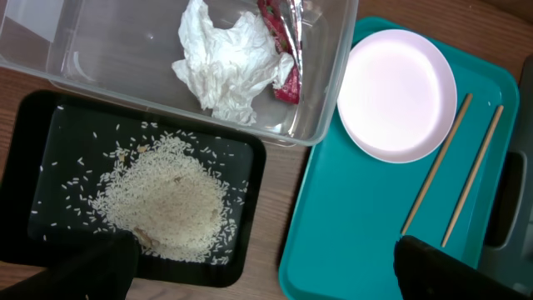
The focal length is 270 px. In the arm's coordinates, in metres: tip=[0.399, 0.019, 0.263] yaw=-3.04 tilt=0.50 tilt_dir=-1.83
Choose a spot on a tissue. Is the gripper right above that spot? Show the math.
Tissue: pixel (234, 63)
Going straight down, the gripper lands at: (228, 177)
Gap right in the image ~ 0.004 m
Gap up in the image ~ 0.141 m
Image right, in the arm's axes = (cos(yaw), sin(yaw)) = (cos(-3.04), sin(-3.04)) = (-0.995, -0.101)
Image up, in the arm's axes = (-sin(yaw), cos(yaw)) = (0.101, -0.995)
Move = gap right * image right + gap up * image up = 0.004 * (-0.995, -0.101) + 0.141 * (0.101, -0.995) = (0.010, -0.141) m
New position = tip + move = (0.399, 0.019) + (0.010, -0.141) = (0.409, -0.122) m
Length of the move = sqrt(0.010**2 + (-0.141)**2) = 0.141 m
Lined up (within 0.02 m)? 0.141 >= 0.02, so no
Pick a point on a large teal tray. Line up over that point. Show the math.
Large teal tray: pixel (360, 190)
Going straight down, the gripper lands at: (228, 177)
Gap right in the image ~ 0.189 m
Gap up in the image ~ -0.019 m
Image right, in the arm's axes = (cos(yaw), sin(yaw)) = (cos(-3.04), sin(-3.04)) = (-0.995, -0.101)
Image up, in the arm's axes = (-sin(yaw), cos(yaw)) = (0.101, -0.995)
Move = gap right * image right + gap up * image up = 0.189 * (-0.995, -0.101) + (-0.019) * (0.101, -0.995) = (-0.190, 0.000) m
New position = tip + move = (0.399, 0.019) + (-0.190, 0.000) = (0.209, 0.019) m
Length of the move = sqrt((-0.190)**2 + 0.000**2) = 0.190 m
Lined up to begin with (within 0.02 m)? 0.190 >= 0.02, so no
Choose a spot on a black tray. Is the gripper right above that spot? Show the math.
Black tray: pixel (45, 144)
Going straight down, the gripper lands at: (228, 177)
Gap right in the image ~ -0.217 m
Gap up in the image ~ 0.041 m
Image right, in the arm's axes = (cos(yaw), sin(yaw)) = (cos(-3.04), sin(-3.04)) = (-0.995, -0.101)
Image up, in the arm's axes = (-sin(yaw), cos(yaw)) = (0.101, -0.995)
Move = gap right * image right + gap up * image up = -0.217 * (-0.995, -0.101) + 0.041 * (0.101, -0.995) = (0.220, -0.019) m
New position = tip + move = (0.399, 0.019) + (0.220, -0.019) = (0.619, 0.000) m
Length of the move = sqrt(0.220**2 + (-0.019)**2) = 0.221 m
Lined up (within 0.02 m)? 0.221 >= 0.02, so no
